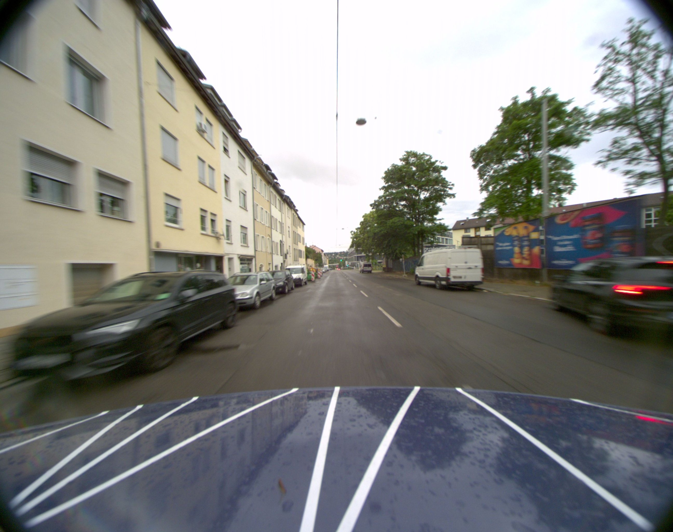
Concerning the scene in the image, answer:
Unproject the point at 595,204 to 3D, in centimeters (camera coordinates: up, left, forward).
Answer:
(1732, -6934, 6360)

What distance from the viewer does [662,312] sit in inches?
142

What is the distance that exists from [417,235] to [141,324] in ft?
85.9

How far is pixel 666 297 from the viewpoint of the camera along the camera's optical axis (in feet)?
12.0

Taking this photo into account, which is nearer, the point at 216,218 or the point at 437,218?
the point at 216,218

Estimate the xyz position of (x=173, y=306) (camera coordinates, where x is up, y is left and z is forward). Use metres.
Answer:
(-0.70, 3.05, 4.39)

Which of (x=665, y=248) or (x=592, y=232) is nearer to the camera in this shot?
(x=665, y=248)

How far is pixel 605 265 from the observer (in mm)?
9153

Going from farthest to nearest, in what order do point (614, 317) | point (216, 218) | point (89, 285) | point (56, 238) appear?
1. point (216, 218)
2. point (89, 285)
3. point (56, 238)
4. point (614, 317)

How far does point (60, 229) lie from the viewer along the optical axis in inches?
259

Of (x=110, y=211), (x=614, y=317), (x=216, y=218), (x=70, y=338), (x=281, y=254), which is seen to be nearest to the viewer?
(x=70, y=338)

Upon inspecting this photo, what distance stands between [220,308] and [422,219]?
30484 millimetres

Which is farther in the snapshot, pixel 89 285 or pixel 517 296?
pixel 517 296

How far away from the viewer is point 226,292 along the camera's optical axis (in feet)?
21.3

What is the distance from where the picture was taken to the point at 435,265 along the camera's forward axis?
1411 cm

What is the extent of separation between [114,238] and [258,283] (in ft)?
16.5

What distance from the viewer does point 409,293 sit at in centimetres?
1427

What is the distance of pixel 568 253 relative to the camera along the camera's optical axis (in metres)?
10.6

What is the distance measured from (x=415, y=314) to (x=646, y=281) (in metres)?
5.15

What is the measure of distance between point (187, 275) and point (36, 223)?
6.78 metres

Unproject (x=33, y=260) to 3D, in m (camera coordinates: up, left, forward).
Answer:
(0.19, 7.69, 5.97)

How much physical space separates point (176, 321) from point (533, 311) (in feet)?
33.8

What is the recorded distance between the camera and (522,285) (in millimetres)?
13446
